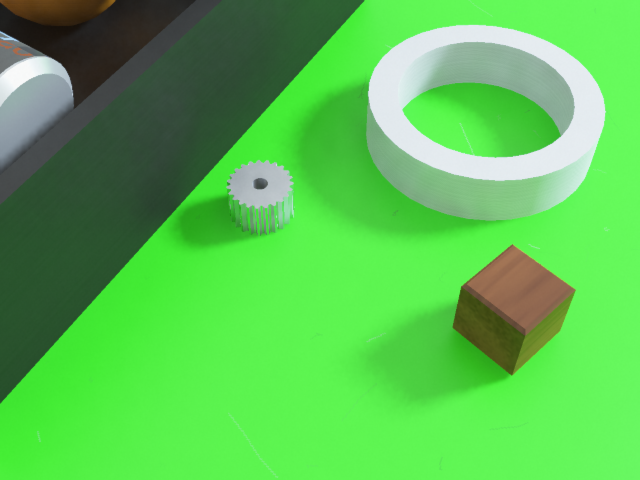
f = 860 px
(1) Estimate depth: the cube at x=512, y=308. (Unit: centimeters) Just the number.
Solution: 29.3
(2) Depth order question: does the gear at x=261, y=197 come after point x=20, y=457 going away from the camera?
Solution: yes
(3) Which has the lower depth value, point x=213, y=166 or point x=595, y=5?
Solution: point x=213, y=166
